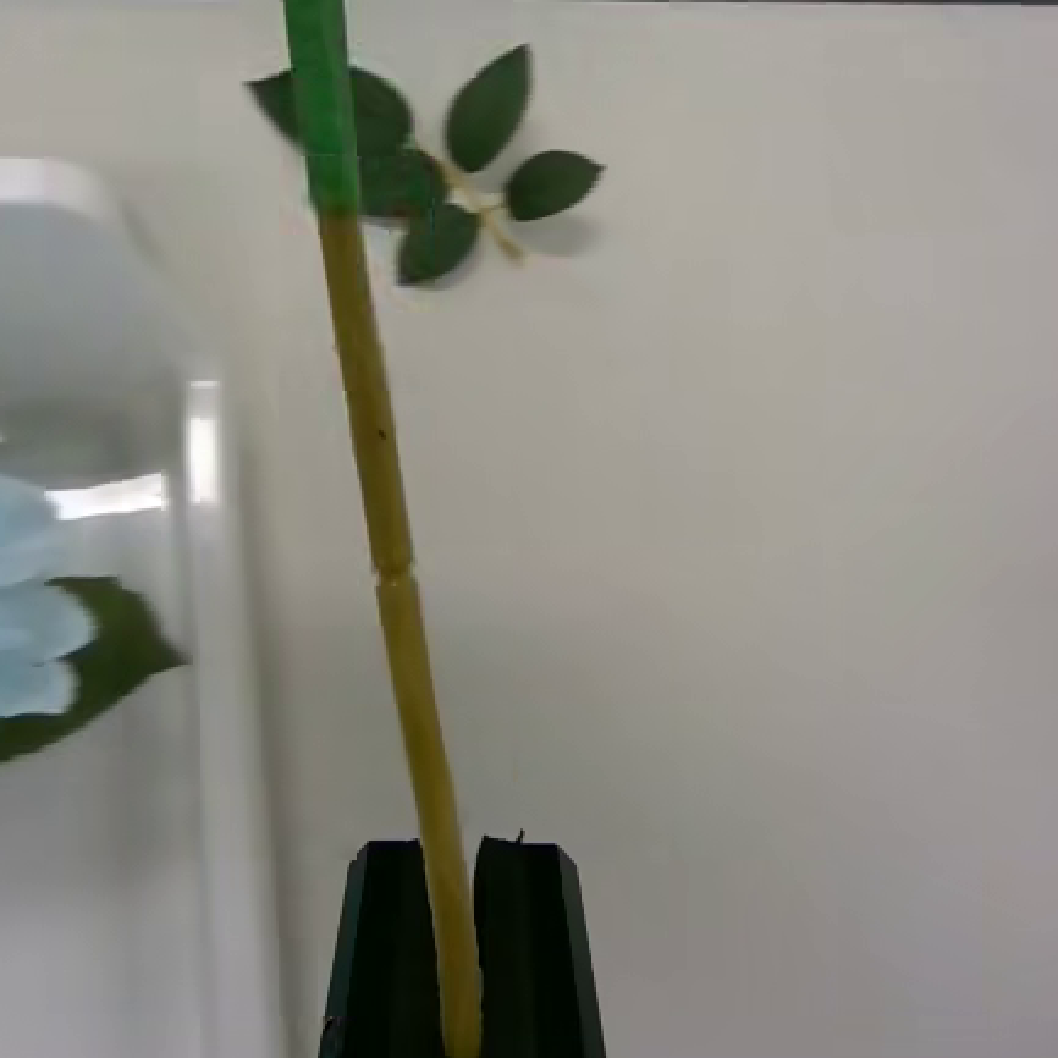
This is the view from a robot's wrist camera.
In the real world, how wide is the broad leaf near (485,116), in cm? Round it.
3 centimetres
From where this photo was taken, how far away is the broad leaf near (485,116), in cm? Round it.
41 centimetres
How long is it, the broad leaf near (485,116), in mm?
48 millimetres
